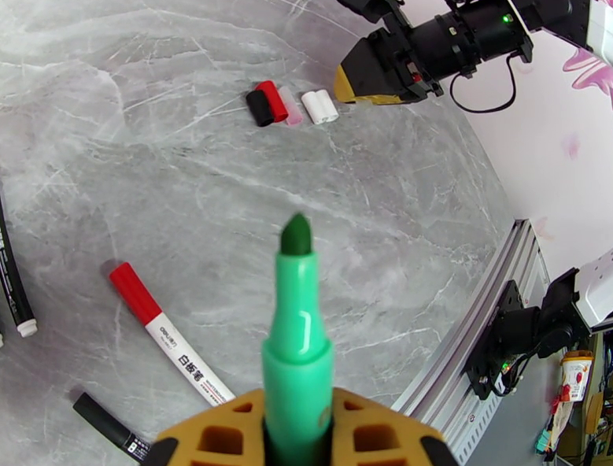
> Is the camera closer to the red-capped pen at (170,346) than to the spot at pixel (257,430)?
no
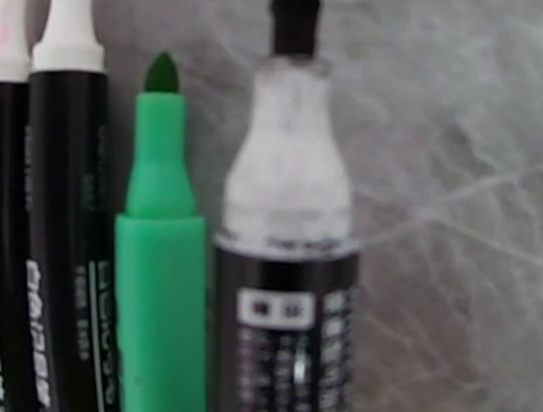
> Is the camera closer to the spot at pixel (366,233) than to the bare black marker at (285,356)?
no
